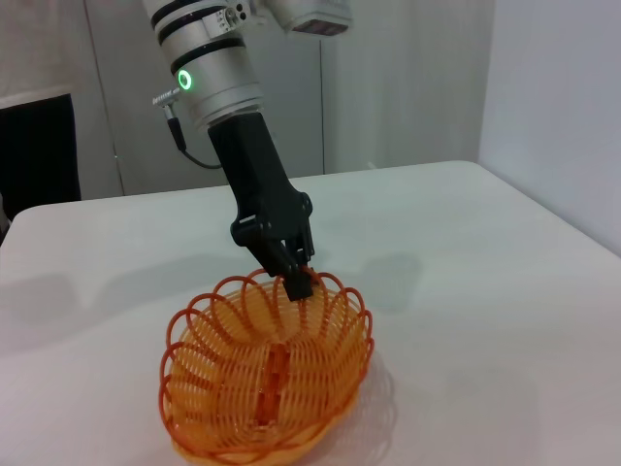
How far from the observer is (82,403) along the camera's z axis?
1.365 ft

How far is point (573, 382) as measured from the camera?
1.427 feet

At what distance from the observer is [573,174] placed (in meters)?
0.651

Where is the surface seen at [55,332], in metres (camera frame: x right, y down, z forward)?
(-0.216, 0.081, 0.490)

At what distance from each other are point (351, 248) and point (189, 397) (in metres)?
0.275

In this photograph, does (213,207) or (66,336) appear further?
(213,207)

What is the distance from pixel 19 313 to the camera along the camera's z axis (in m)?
0.514

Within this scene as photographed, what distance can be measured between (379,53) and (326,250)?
3.117ft

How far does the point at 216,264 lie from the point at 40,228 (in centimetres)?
22.2

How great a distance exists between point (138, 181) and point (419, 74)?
101.1 cm

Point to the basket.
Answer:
[268, 374]

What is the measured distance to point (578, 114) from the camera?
63.1cm

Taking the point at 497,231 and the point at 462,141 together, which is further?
the point at 462,141

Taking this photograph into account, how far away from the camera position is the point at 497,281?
1.836 feet

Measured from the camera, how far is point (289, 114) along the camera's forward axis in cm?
205.3

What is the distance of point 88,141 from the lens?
1.761 metres

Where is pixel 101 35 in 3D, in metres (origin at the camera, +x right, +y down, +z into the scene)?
(-0.597, -0.551, 1.641)

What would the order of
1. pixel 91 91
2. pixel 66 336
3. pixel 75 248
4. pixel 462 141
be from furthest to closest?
pixel 91 91 > pixel 462 141 > pixel 75 248 > pixel 66 336
